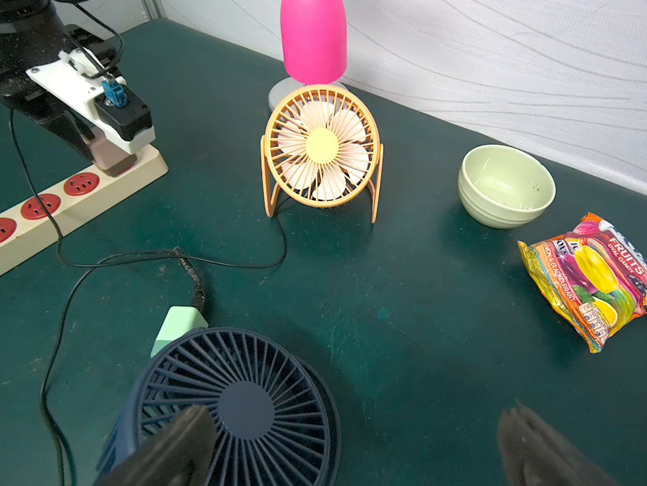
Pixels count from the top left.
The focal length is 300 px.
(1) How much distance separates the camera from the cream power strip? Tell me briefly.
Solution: 327 millimeters or so.
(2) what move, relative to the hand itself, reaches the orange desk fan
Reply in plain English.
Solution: About 37 millimeters to the left, 30 millimeters up and 307 millimeters forward.
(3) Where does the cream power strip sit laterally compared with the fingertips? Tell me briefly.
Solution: 366 millimeters to the left, approximately.
